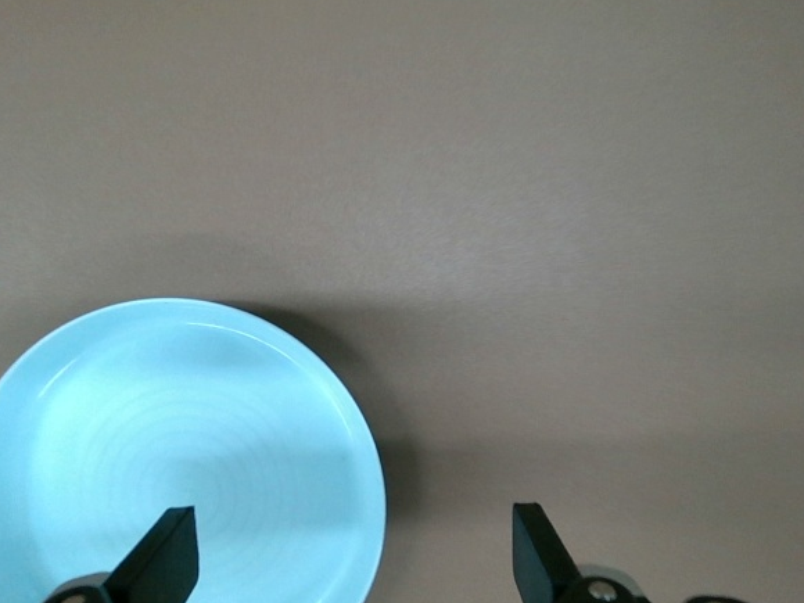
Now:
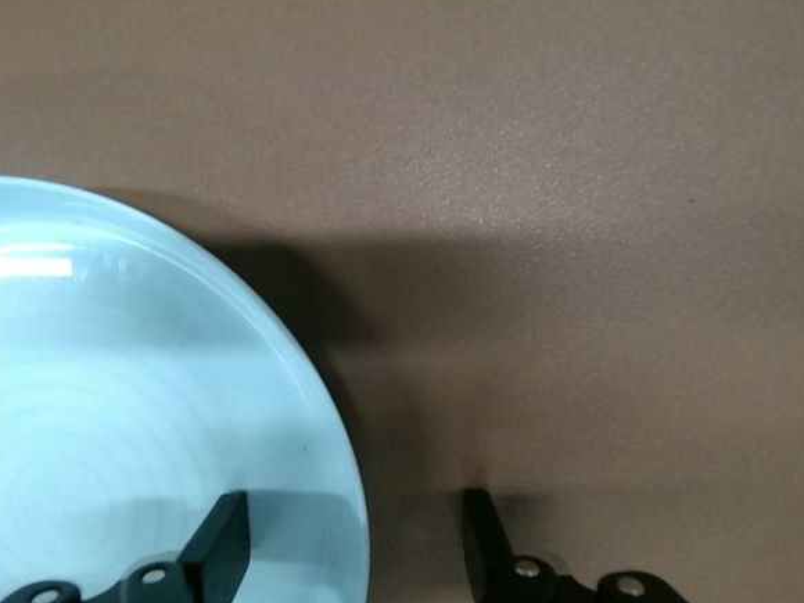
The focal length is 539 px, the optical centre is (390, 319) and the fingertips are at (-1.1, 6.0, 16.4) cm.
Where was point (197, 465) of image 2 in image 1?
[268, 451]
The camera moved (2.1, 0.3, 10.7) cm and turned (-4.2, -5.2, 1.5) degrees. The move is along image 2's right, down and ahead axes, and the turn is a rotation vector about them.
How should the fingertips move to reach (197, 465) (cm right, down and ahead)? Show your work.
Match in image 1: (268, 451)
Lens distortion: small
Corrected for the turn = (268, 451) rotated by (4.2, 5.2, -1.5) degrees = (323, 410)
Shift in x = 323 - 197 = 126 px
Pixels from centre = 323 - 390 = -67 px
Depth = (focal length * move right - pixels from centre * move ahead) / shift = (539 * 2.1 - (-67) * 10.7) / 126 = (1131.9 - (-716.9)) / 126 = 1848.8 / 126 = 14.7 cm
Right of the camera = (x - centre x) * depth / focal length = (197 - 390) * 14.7 / 539 = -5.3 cm
Down from the camera = (y - centre y) * depth / focal length = (465 - 319) * 14.7 / 539 = 4.0 cm
Offset = (right, down, depth) - fingertips = (-5.3, 4.0, 14.7) - (-1.1, 6.0, 16.4) = (-4.2, -2.0, -1.7) cm
Between the fingers? no
